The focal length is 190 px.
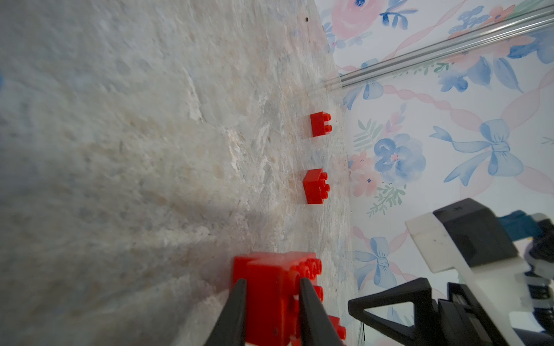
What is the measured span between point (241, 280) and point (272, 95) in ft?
0.501

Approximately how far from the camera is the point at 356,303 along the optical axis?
20.2cm

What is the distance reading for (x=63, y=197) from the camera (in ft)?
0.187

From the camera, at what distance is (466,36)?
534 mm

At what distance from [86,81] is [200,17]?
0.076m

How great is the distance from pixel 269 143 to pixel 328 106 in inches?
12.07

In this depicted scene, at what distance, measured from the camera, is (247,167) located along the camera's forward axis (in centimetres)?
13.9

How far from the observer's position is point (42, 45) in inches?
2.21

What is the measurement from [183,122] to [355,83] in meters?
0.729

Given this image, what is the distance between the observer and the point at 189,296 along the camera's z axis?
9.0 cm

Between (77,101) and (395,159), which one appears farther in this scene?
(395,159)

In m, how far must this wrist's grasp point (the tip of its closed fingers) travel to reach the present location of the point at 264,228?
0.058

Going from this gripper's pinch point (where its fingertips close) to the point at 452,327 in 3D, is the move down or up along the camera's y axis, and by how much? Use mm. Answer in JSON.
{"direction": "down", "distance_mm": 51}

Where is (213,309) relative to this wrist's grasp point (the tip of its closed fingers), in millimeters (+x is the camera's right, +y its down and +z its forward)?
(-31, 15, 6)

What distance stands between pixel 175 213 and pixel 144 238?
0.049ft

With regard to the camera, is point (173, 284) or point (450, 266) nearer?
point (173, 284)

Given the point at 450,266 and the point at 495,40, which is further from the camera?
the point at 495,40

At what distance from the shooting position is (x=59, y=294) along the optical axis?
0.054 m

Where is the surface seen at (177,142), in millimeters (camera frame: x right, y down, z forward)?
(-45, -15, 91)

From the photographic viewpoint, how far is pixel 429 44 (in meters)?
0.572

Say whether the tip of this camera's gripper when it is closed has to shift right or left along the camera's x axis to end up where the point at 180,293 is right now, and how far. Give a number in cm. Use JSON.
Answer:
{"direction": "left", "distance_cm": 4.1}

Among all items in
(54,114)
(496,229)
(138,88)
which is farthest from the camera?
(496,229)

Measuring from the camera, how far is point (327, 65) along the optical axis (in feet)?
1.517

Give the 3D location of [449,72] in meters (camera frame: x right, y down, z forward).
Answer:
(0.528, -0.290, 0.578)

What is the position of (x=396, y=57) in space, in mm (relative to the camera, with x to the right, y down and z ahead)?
(389, -351, 613)

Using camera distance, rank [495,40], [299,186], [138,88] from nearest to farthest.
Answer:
1. [138,88]
2. [299,186]
3. [495,40]

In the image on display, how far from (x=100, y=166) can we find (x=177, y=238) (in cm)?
4.0
